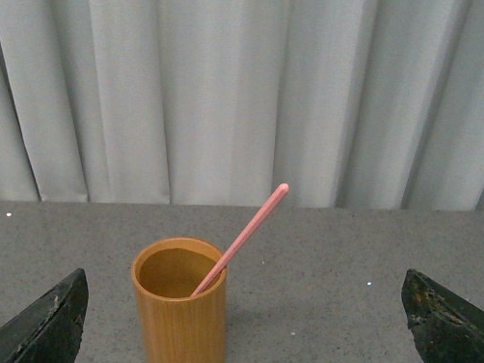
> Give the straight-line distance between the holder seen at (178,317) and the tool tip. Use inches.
8.5
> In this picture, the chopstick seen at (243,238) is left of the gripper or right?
right
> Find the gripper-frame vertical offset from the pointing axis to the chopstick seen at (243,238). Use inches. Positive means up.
-4.4
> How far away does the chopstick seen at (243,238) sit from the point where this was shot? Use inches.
11.8
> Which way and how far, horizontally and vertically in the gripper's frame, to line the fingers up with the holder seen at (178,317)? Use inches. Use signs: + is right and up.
-1.2, -6.5
